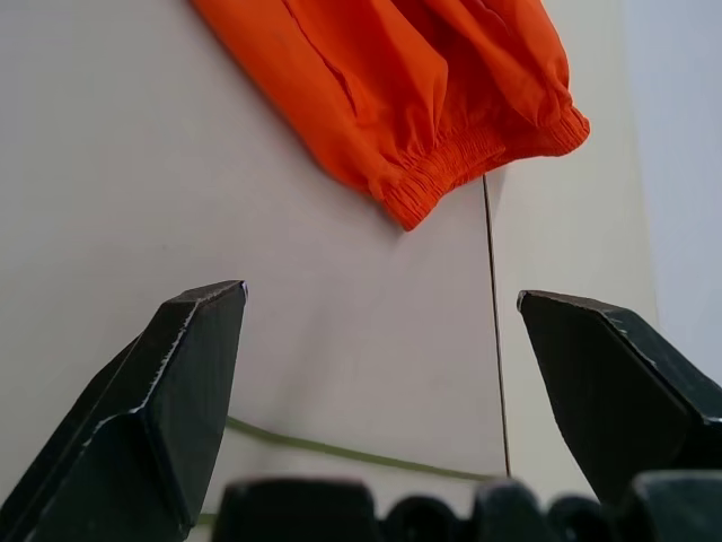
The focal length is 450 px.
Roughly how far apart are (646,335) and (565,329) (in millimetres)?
16

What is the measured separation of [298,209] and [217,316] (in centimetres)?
12.0

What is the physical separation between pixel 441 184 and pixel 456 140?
33 mm

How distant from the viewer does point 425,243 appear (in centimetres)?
24.1

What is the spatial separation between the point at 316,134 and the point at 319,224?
0.128 ft

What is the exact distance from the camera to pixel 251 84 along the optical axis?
0.192 m

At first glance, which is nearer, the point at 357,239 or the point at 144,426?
the point at 144,426

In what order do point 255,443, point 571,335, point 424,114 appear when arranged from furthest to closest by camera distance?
1. point 424,114
2. point 255,443
3. point 571,335

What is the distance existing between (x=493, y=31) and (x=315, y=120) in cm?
10.7

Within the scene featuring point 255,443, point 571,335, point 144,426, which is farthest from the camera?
point 255,443

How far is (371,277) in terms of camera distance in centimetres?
21.3

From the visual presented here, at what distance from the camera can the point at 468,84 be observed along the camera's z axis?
24.0 cm

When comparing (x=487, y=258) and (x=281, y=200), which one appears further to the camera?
(x=487, y=258)

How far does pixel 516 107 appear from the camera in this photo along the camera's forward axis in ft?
0.771

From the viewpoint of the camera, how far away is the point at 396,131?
0.214 meters

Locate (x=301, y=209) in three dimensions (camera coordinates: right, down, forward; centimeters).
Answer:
(-2.4, -2.7, 19.8)

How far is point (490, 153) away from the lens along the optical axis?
252mm

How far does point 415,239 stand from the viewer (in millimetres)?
237

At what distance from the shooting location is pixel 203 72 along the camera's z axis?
7.09 inches

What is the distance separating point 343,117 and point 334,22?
0.047 metres

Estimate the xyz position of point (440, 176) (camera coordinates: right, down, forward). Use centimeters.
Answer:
(4.3, -4.8, 22.5)

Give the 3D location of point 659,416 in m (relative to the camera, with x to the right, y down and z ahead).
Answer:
(0.042, 0.020, 0.060)

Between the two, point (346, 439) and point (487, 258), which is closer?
point (346, 439)
